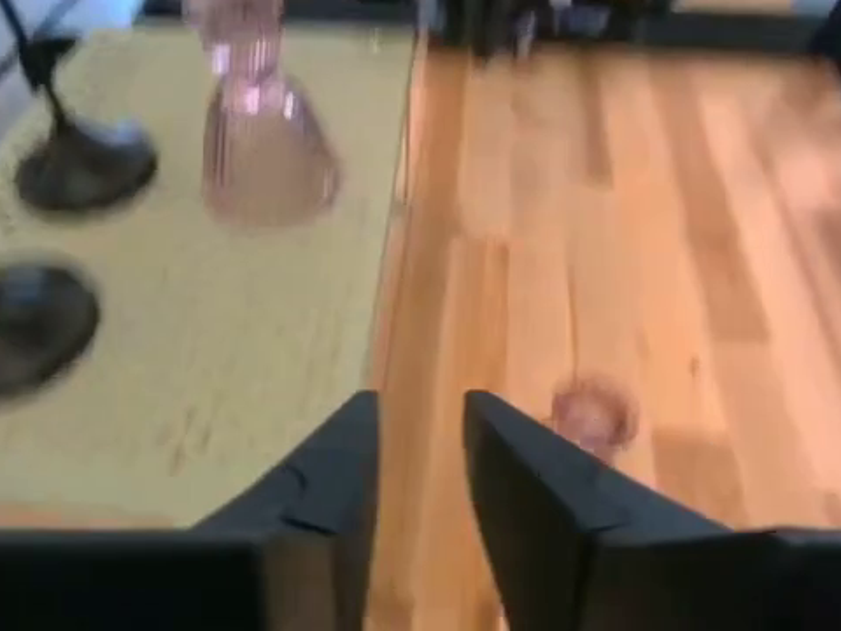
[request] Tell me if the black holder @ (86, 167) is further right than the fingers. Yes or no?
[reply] No.
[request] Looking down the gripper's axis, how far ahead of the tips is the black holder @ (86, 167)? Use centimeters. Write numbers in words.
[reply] Nineteen centimetres.
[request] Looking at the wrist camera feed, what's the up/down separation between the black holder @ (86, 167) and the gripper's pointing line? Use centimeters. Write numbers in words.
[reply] Up: three centimetres.
